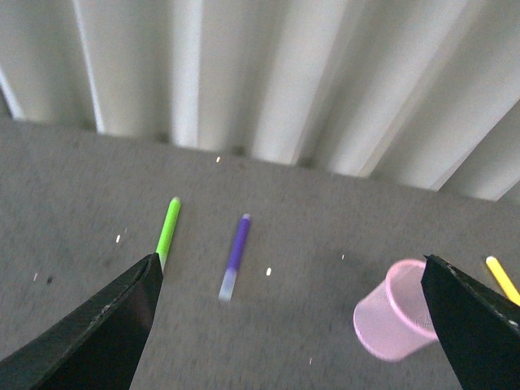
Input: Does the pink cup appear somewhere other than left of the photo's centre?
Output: yes
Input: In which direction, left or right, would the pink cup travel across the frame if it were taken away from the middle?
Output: right
